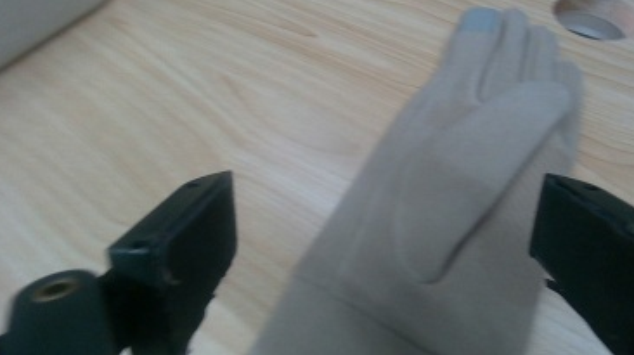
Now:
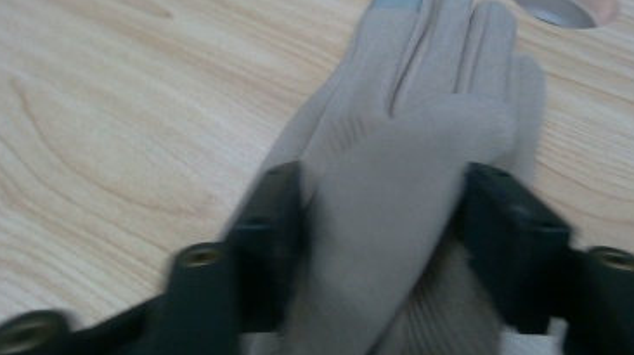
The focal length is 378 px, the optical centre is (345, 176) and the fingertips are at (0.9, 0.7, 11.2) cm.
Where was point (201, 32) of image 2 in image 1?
[336, 46]
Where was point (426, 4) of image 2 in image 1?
[497, 27]
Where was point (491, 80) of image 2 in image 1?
[543, 76]
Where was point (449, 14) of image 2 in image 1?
[512, 34]
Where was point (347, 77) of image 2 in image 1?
[446, 76]
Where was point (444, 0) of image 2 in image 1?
[508, 24]
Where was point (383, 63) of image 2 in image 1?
[471, 67]
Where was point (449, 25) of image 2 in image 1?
[512, 41]
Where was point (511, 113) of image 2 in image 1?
[568, 91]
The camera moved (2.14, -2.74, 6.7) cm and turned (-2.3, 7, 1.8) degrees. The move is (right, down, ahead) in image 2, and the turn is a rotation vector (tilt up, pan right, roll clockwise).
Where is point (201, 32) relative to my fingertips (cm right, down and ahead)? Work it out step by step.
Match in image 1: (336, 46)
Lens distortion: small
With the camera's turn undone = (336, 46) rotated by (2.3, -7, -1.8) degrees = (284, 28)
Shift in x = 284 - 201 = 83 px
Pixels from centre = 284 - 345 = -61 px
Depth = (focal length · move right - pixels from centre · move ahead) / shift = (378 · 2.14 - (-61) · 6.7) / 83 = (808.92 - (-408.7)) / 83 = 1217.62 / 83 = 14.7 cm
Right of the camera = (x - centre x) · depth / focal length = (201 - 345) · 14.7 / 378 = -5.6 cm
Down from the camera = (y - centre y) · depth / focal length = (32 - 176) · 14.7 / 378 = -5.6 cm
Offset = (right, down, depth) - fingertips = (-5.6, -5.6, 14.7) - (0.9, 0.7, 11.2) = (-6.5, -6.3, 3.5) cm
Would closing now pinch that exact spot? no
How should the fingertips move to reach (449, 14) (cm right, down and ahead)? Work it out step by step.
Match in image 1: (512, 34)
Lens distortion: small
With the camera's turn undone = (512, 34) rotated by (2.3, -7, -1.8) degrees = (457, 19)
Shift in x = 457 - 449 = 8 px, too small to triangulate
Depth ≈ 13.3 cm
Right of the camera = (x - centre x) · depth / focal length = (449 - 345) · 13.3 / 378 = 3.7 cm
Down from the camera = (y - centre y) · depth / focal length = (14 - 176) · 13.3 / 378 = -5.7 cm
Offset = (right, down, depth) - fingertips = (3.7, -5.7, 13.3) - (0.9, 0.7, 11.2) = (2.8, -6.4, 2.1) cm
Would closing now pinch that exact spot? no
